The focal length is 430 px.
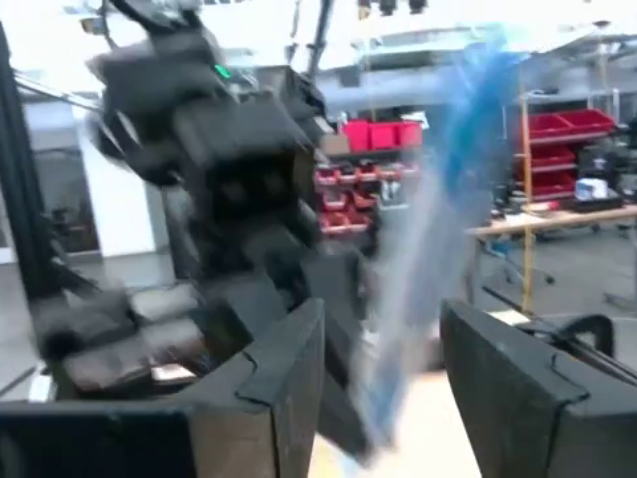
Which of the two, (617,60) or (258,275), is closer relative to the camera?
(258,275)

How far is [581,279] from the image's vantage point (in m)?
3.386

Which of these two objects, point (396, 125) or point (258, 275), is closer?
point (258, 275)

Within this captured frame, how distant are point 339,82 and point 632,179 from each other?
3.097 m

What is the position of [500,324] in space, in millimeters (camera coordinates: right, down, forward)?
(37, 17, 85)

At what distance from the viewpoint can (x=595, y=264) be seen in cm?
369.8

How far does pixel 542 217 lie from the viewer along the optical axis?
226.6cm

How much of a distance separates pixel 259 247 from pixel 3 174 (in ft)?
1.678

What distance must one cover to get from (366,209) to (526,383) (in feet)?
7.357

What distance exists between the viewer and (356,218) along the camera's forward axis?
2.295 m

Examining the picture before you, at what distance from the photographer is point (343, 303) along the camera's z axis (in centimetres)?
18.0

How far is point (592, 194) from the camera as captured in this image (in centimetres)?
247.0

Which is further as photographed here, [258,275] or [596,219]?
[596,219]

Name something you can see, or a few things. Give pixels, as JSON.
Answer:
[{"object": "wrapped blue brush", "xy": [443, 199]}]

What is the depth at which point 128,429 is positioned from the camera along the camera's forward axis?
0.036 m

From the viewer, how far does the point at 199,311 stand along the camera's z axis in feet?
0.574

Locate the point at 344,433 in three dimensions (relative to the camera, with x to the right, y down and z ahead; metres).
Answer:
(0.009, 0.065, 0.143)
